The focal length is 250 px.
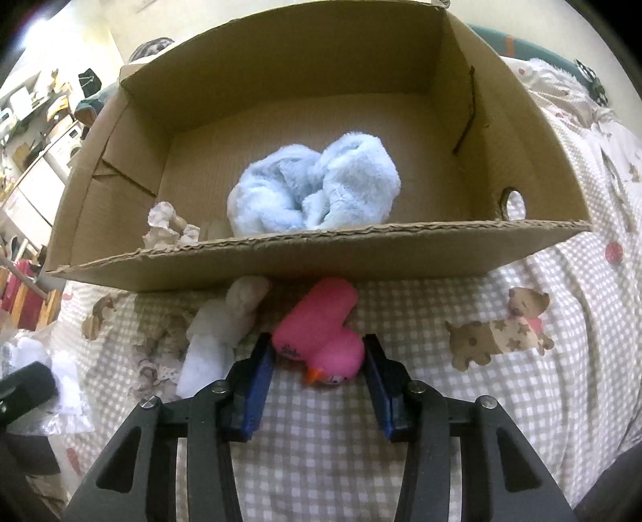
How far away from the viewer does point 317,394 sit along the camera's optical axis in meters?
0.110

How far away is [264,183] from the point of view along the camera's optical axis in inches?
4.81

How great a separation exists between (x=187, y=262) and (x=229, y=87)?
0.192 metres

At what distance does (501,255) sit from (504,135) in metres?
0.071

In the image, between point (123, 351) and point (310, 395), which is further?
point (123, 351)

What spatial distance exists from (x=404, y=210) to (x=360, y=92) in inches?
5.12

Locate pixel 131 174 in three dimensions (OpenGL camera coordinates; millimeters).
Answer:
(-169, 94, -159)

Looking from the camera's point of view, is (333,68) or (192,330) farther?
(333,68)

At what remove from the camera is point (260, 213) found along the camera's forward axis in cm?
11.9

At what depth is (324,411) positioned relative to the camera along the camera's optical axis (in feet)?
0.344

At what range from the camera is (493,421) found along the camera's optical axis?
0.173 ft

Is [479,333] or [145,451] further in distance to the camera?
[479,333]

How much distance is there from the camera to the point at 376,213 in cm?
10.3

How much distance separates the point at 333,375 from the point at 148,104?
0.909 ft

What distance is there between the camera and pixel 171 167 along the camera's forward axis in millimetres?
202

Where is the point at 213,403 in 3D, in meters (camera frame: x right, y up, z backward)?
(-0.034, -0.041, -0.067)

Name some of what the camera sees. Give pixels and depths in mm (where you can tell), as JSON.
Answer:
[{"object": "pink duck toy", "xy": [321, 321], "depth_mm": 101}, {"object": "open cardboard box", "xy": [321, 257]}, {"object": "white rolled cloth", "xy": [217, 333], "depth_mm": 123}, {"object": "fluffy light-blue cloth", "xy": [313, 193], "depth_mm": 122}]

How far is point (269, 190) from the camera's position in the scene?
0.398ft
